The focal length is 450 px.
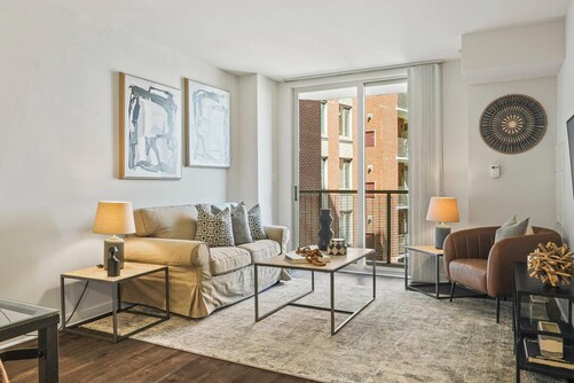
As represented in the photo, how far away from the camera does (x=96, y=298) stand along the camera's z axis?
383 cm

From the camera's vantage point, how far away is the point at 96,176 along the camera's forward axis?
150 inches

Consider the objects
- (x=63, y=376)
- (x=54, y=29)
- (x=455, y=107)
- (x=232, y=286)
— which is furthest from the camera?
(x=455, y=107)

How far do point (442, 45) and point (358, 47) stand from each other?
0.82 meters

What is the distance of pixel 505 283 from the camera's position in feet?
11.6

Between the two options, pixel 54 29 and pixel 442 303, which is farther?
pixel 442 303

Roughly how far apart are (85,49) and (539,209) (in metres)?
4.42

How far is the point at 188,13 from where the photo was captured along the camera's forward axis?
143 inches

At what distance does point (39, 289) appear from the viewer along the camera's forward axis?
3319 millimetres

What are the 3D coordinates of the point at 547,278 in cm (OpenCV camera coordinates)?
(145, 48, 259)

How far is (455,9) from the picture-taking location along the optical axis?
3.62 m

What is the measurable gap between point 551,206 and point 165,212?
372 cm

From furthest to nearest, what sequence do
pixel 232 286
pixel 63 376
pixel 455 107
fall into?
pixel 455 107 > pixel 232 286 > pixel 63 376

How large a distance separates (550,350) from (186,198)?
3548mm

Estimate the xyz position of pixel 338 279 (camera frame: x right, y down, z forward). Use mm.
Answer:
(604, 1032, 5370)

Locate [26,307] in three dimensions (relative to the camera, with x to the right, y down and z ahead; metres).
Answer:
(-0.76, 0.34, 1.31)

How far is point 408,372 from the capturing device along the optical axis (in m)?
2.71

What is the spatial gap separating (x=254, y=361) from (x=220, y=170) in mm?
3025

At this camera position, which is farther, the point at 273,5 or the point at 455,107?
the point at 455,107

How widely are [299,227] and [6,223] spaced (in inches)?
146

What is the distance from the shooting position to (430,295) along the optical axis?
450cm

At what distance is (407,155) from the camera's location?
5638 mm
